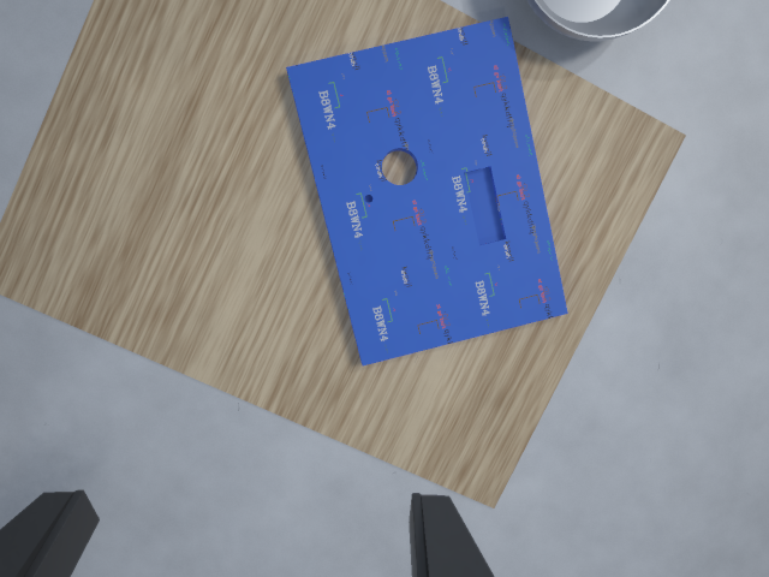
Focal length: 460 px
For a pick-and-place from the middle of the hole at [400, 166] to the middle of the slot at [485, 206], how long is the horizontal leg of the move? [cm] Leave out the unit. 6
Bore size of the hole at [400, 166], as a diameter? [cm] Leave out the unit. 2
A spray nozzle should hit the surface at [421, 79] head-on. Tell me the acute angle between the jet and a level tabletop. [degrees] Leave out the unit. 90
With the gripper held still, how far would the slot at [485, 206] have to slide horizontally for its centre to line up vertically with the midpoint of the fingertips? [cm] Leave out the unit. 14
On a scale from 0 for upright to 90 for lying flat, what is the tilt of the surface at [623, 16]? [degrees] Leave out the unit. 53
